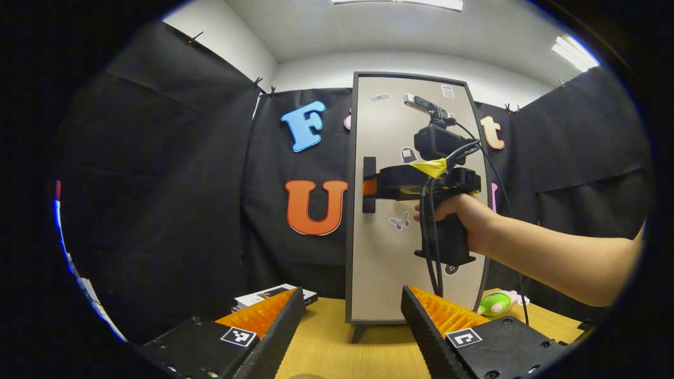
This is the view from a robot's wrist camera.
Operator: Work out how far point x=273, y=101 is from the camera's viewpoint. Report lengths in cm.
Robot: 114.8 cm
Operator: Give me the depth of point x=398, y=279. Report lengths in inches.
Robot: 17.0 in
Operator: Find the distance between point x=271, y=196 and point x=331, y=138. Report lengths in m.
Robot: 0.461 m
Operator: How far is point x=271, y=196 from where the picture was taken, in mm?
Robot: 961 mm
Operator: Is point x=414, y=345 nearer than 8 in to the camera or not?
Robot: no
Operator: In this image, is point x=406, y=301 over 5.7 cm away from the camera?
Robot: yes
